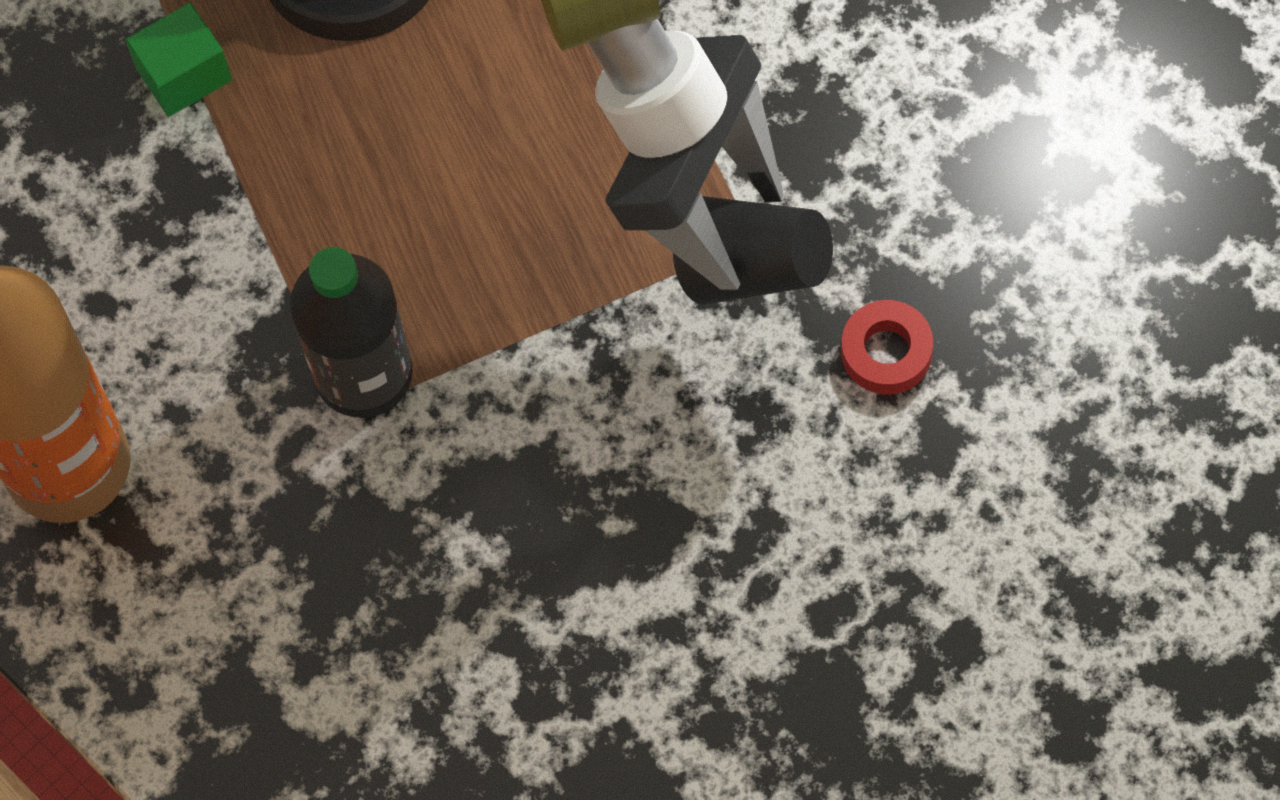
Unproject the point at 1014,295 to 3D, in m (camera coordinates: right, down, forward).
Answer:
(0.257, -0.072, 2.436)

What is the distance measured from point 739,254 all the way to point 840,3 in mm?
299

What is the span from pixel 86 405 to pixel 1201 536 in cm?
74.1

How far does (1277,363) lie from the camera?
2.409 meters

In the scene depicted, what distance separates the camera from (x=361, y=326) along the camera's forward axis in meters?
2.300

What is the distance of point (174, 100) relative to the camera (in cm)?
249.4

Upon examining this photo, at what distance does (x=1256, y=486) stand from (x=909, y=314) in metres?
0.260

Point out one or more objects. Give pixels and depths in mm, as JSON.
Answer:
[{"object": "cup", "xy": [763, 250], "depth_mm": 2295}]

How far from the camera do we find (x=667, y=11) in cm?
252.7

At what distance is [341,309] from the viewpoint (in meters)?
2.288

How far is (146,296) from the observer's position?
2461 mm

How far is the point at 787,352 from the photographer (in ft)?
7.961

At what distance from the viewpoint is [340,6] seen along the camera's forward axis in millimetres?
2499

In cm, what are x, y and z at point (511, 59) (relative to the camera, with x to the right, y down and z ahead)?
(-9.1, -24.2, 251.7)

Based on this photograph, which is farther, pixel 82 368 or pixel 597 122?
pixel 597 122

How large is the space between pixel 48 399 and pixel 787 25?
62.1 cm

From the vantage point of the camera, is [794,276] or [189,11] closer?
[794,276]

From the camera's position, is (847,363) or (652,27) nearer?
(652,27)
